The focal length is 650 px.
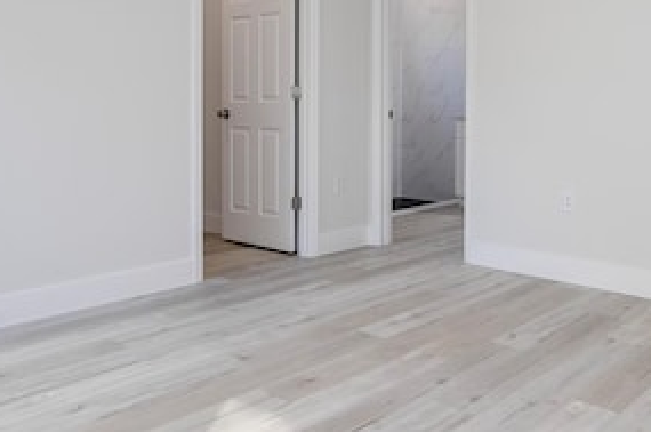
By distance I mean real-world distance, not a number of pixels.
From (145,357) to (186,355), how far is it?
16cm

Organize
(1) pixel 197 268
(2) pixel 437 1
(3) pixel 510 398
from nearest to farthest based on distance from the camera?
(3) pixel 510 398
(1) pixel 197 268
(2) pixel 437 1

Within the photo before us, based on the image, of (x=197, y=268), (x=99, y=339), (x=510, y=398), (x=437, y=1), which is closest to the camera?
(x=510, y=398)

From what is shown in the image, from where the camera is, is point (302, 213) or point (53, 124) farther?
point (302, 213)

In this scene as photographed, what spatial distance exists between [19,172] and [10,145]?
0.14 metres

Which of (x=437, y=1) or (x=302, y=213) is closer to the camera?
(x=302, y=213)

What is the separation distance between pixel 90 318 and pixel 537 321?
2136 mm

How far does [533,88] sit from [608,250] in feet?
3.45

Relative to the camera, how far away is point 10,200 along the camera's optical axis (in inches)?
132

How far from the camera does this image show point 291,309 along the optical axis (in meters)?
3.46

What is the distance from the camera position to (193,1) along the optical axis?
3764 millimetres

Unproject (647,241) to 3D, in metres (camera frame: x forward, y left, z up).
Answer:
(3.34, -1.74, -0.14)

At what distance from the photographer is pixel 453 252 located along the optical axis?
14.9ft

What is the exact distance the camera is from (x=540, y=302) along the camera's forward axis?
11.1ft

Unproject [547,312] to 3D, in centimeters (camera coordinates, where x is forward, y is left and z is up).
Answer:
(324, -112, -48)

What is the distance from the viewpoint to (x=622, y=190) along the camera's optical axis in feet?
11.2

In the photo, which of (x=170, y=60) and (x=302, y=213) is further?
(x=302, y=213)

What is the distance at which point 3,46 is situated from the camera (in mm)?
3203

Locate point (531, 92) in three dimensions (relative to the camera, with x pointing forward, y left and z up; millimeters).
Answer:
(3777, -1257, 747)

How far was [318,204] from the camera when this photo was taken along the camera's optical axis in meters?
4.56

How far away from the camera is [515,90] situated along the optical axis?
3.86 metres

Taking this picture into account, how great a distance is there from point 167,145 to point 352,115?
1401 millimetres

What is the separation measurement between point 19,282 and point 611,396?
267cm
